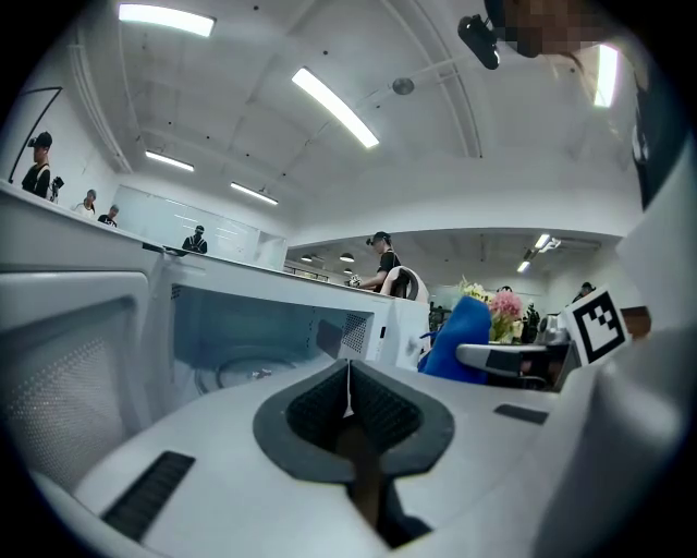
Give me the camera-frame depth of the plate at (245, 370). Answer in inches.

11.2 in

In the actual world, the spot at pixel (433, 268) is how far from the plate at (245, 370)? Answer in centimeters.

490.2 cm

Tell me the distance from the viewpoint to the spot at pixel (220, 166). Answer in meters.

3.279 m

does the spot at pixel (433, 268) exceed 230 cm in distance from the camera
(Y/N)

Y

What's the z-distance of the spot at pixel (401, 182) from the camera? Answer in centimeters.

282.9 cm

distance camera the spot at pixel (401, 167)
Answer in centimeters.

282.6 cm

